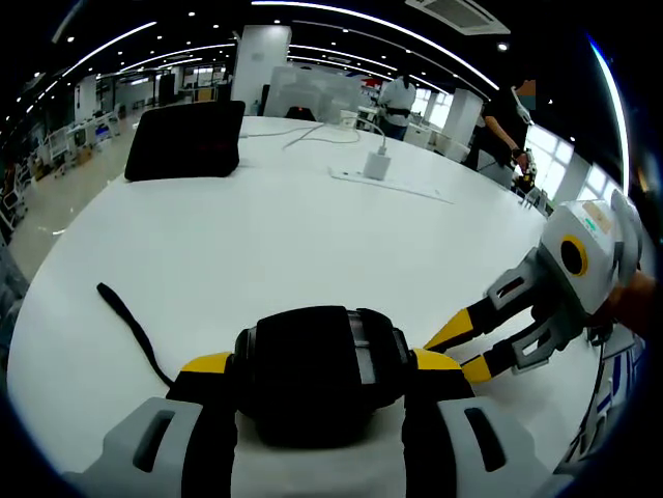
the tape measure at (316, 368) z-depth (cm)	6.8
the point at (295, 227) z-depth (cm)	26.8
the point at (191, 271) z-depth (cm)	19.0
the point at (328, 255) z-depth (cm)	24.2
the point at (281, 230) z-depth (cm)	25.8
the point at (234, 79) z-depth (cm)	321.7
